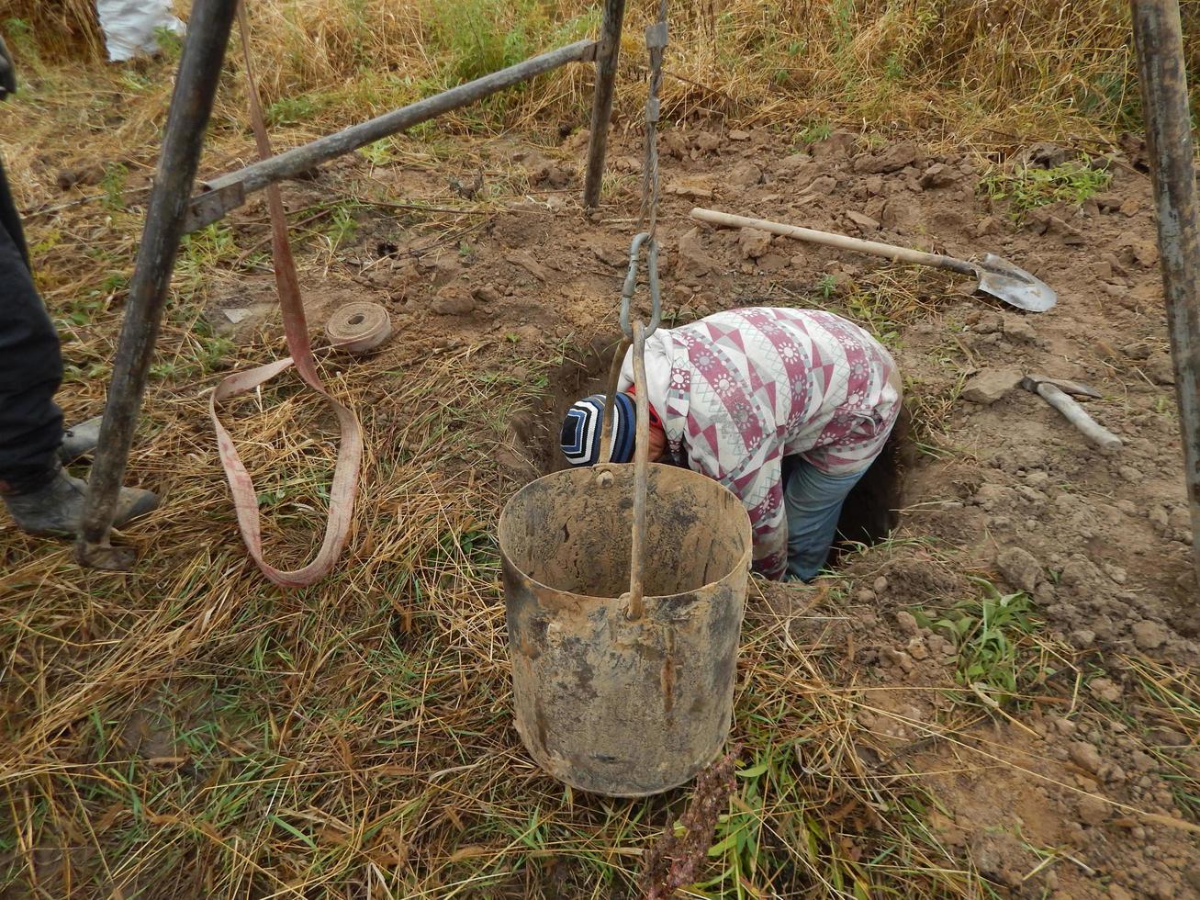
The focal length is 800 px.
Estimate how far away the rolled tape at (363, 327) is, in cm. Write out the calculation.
Endpoints: (325, 327), (392, 327)
Physical size: about 23.5 cm
Size in pixels = 392 - 325 = 67 px
Depth = focal length * physical size / size in pixels = 800 * 23.5 / 67 = 280.6 cm
